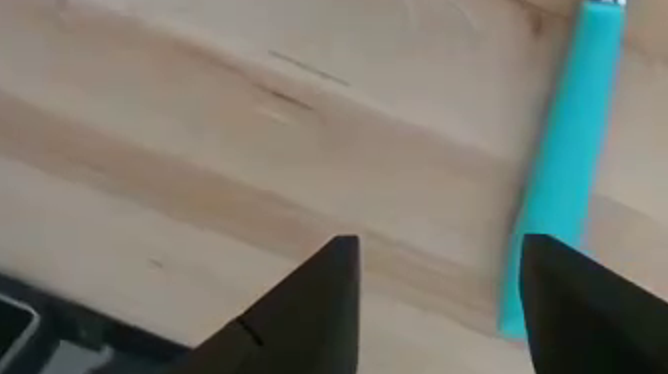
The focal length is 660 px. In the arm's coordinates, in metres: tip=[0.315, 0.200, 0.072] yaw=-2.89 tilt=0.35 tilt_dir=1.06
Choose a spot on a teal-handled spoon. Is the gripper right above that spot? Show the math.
Teal-handled spoon: pixel (577, 143)
Spot straight below the gripper: (505, 62)
Gap right in the picture ≈ 0.021 m
Gap up in the picture ≈ -0.020 m
Picture right, in the arm's axes = (cos(yaw), sin(yaw)) = (cos(-2.89), sin(-2.89)) = (-0.969, -0.249)
Picture up, in the arm's axes = (-sin(yaw), cos(yaw)) = (0.249, -0.969)
Move = gap right · picture right + gap up · picture up = 0.021 · (-0.969, -0.249) + (-0.020) · (0.249, -0.969) = (-0.025, 0.014) m
Target = tip + move = (0.315, 0.200) + (-0.025, 0.014) = (0.290, 0.214) m
Distance to move = √((-0.025)² + 0.014²) = 0.029 m
Lined up (within 0.02 m)? 0.029 ≥ 0.02, so no
